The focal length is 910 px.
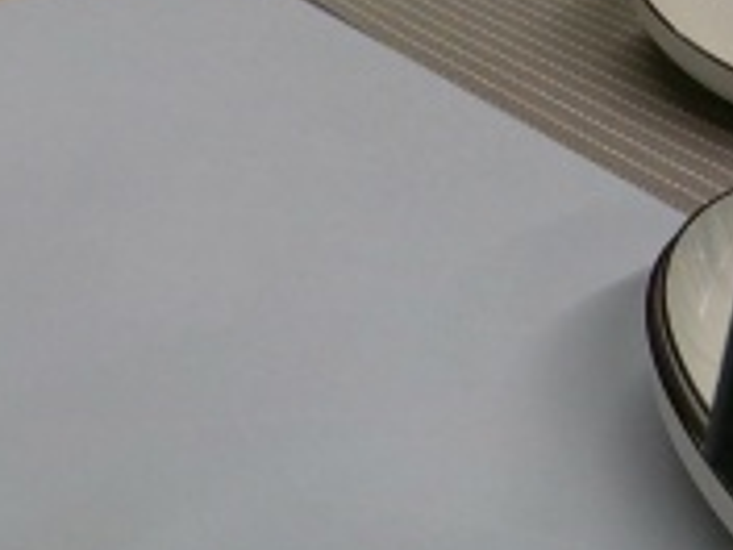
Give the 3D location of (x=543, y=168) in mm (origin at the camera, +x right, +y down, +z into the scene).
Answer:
(63, -40, 355)

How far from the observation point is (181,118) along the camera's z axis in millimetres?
348

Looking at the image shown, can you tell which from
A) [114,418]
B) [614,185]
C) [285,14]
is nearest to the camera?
[114,418]

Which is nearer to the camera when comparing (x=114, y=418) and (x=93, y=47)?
(x=114, y=418)

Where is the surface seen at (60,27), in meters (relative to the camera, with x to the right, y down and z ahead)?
(-0.141, -0.115, 0.396)

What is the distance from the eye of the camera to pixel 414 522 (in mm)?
222

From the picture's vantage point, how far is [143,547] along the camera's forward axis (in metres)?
0.201

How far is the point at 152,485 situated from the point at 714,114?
0.293 m

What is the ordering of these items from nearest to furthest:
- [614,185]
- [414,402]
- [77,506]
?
[77,506] < [414,402] < [614,185]

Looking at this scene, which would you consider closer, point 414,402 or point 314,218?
point 414,402

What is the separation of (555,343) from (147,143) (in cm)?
16.0

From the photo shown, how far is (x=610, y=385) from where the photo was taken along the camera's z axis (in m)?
0.271

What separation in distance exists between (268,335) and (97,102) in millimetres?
146

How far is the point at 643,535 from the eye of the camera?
0.233 metres

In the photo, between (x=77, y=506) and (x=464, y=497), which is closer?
(x=77, y=506)

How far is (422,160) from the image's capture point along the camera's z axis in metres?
0.349

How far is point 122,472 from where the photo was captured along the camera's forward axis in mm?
216

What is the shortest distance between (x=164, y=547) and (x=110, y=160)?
6.39 inches

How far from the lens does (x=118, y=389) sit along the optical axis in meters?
0.236

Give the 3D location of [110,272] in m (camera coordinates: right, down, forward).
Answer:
(-0.079, 0.000, 0.271)

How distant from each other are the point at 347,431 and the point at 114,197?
122 millimetres

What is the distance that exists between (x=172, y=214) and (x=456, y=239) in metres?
0.095

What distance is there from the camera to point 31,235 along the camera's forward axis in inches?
10.99
